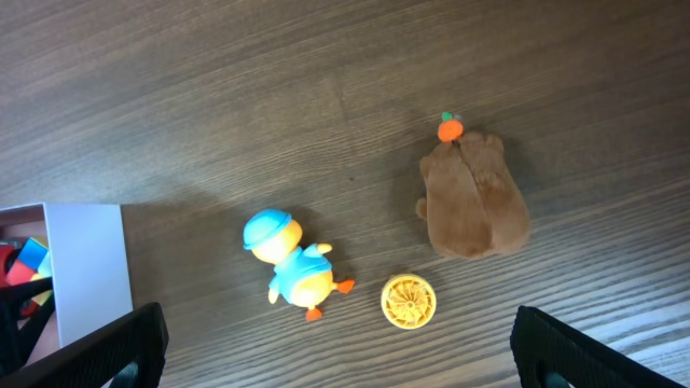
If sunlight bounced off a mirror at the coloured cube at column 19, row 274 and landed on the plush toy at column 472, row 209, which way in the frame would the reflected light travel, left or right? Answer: right
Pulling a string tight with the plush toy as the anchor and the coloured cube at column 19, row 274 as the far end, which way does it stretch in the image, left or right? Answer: left
